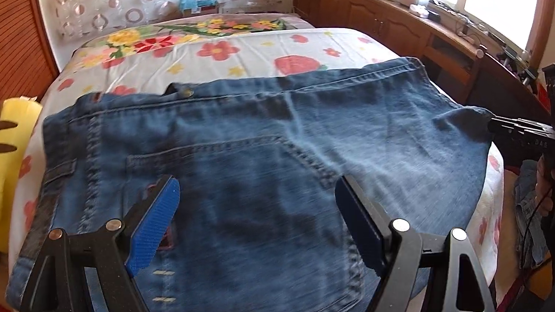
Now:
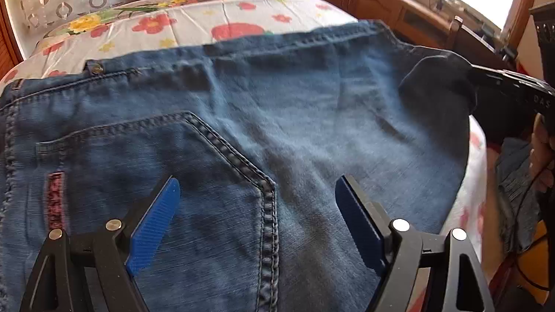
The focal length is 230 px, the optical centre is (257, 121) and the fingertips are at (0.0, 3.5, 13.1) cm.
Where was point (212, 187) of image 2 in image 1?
[307, 192]
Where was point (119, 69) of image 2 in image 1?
[209, 94]
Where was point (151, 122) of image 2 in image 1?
[250, 142]
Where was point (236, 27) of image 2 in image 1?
[296, 59]
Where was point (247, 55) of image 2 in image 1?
[316, 89]
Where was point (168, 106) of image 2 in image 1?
[259, 130]
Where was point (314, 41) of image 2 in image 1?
[366, 78]
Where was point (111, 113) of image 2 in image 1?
[210, 134]
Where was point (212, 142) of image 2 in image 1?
[303, 159]
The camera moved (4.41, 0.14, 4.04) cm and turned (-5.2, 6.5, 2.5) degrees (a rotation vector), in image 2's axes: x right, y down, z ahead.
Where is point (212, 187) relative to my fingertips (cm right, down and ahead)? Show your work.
Same point in image 1: (307, 192)
Lens distortion: too large to triangulate
Depth ≈ 12.1 cm
Right of the camera ≈ -2.5 cm
Down from the camera ≈ 3.7 cm
From the fingertips = (right, down, depth) − fingertips = (-2.5, 3.7, 12.1) − (0.0, 3.5, 13.1) = (-2.5, 0.2, -1.0) cm
Would the fingertips close on that exact spot? maybe
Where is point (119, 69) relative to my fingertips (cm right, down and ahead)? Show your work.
Same point in image 1: (209, 94)
Lens distortion: too large to triangulate
Depth ≈ 16.6 cm
Right of the camera ≈ -11.7 cm
Down from the camera ≈ -4.4 cm
From the fingertips = (right, down, depth) − fingertips = (-11.7, -4.4, 16.6) − (0.0, 3.5, 13.1) = (-11.7, -7.9, 3.5) cm
Would the fingertips close on that exact spot? no
